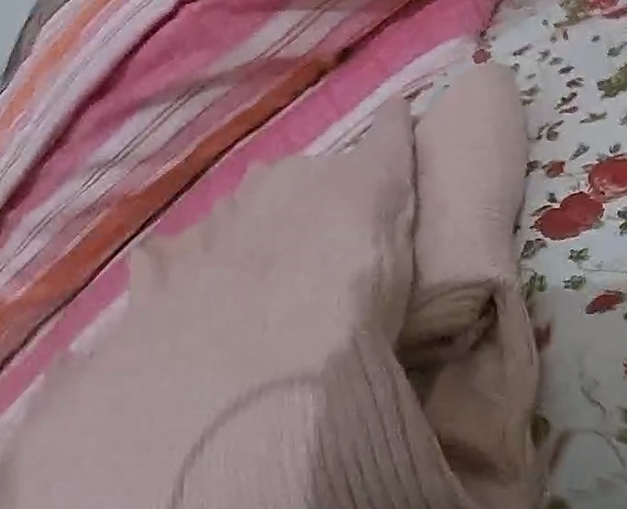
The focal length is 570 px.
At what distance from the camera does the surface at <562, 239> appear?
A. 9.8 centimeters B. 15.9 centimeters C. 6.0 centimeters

B

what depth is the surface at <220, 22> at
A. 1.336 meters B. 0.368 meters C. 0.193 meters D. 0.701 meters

B

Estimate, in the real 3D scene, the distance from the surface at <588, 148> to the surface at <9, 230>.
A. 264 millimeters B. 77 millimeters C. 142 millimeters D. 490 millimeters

D

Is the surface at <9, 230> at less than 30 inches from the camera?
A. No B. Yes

B

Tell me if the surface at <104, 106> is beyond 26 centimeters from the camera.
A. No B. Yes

B

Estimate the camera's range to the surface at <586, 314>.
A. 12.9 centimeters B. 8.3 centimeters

A

